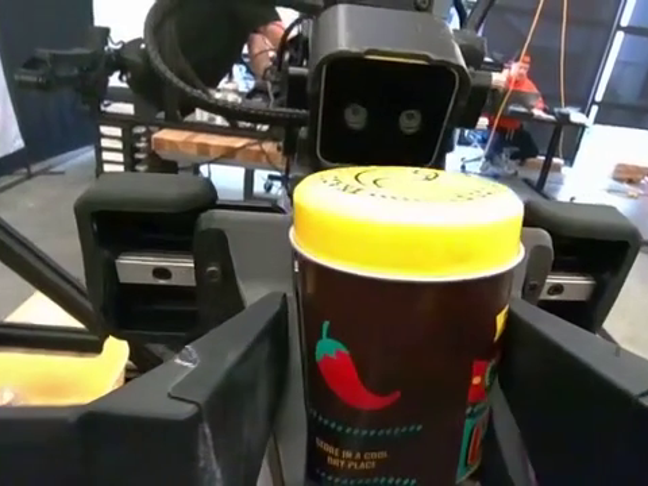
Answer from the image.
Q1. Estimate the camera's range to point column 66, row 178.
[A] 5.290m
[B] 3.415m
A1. B

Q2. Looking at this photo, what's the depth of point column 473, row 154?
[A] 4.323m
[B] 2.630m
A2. A

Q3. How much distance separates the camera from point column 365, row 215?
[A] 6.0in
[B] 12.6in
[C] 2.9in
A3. C

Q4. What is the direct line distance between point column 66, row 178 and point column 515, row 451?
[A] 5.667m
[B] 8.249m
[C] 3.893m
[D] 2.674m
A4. C

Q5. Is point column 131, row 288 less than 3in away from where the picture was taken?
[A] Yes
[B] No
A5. B

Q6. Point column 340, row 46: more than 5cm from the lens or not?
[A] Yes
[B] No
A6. A

